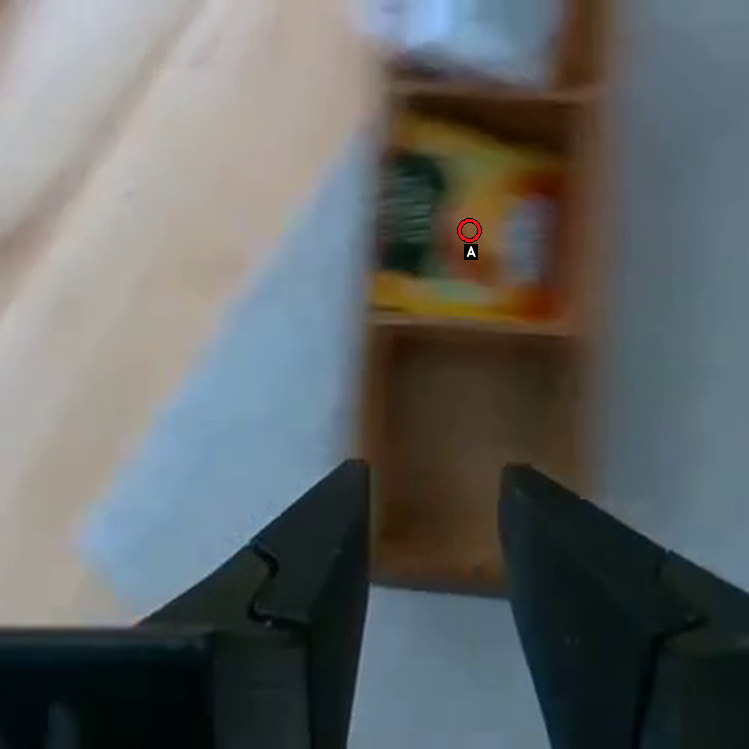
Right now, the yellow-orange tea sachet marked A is 0.138 m from the gripper tips.
